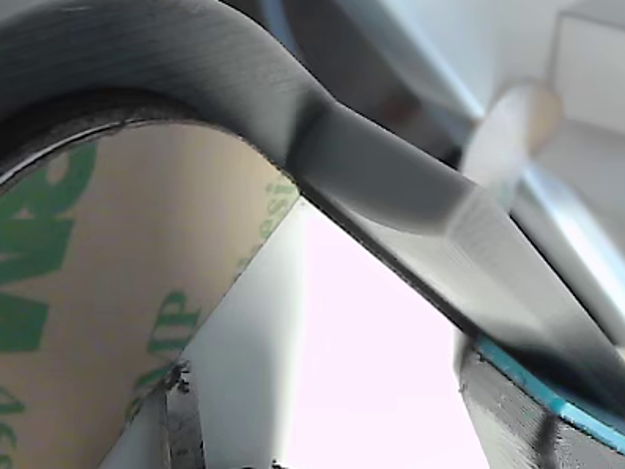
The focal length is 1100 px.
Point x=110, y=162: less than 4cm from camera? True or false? false
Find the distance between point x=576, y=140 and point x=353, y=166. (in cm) 21.8
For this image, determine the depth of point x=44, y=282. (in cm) 9.3
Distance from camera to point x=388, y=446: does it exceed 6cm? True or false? true
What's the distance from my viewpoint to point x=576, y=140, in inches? 12.4
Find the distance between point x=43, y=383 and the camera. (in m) 0.098
